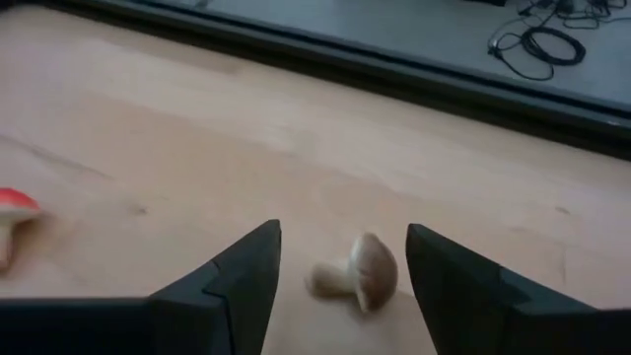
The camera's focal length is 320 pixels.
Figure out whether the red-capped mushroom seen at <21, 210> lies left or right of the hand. That's left.
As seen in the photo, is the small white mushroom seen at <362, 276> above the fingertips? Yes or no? No.
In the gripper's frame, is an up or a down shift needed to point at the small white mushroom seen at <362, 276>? It's down.
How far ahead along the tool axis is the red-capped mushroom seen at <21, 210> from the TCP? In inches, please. Still 1.3 inches.
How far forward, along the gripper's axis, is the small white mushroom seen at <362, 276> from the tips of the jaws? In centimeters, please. I'd say 1.0 centimeters.
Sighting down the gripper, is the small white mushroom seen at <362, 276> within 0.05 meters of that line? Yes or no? Yes.
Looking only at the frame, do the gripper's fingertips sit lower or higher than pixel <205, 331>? In the frame, the gripper's fingertips appear higher than pixel <205, 331>.
